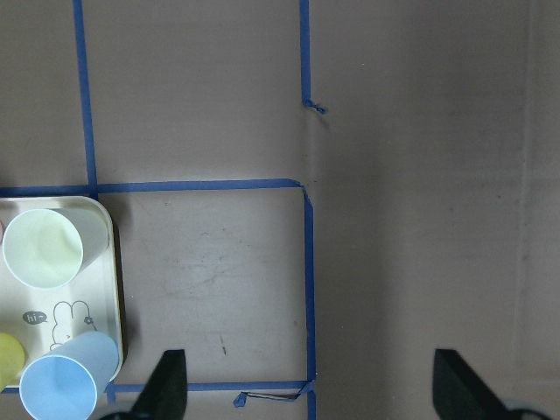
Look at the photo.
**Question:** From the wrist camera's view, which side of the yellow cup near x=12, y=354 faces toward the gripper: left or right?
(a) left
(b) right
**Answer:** b

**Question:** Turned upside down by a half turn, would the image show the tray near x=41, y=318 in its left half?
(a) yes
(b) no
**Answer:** b

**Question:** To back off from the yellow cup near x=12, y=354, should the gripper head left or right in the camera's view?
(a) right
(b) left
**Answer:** a

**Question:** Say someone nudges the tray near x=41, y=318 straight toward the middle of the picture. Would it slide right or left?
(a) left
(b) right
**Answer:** b

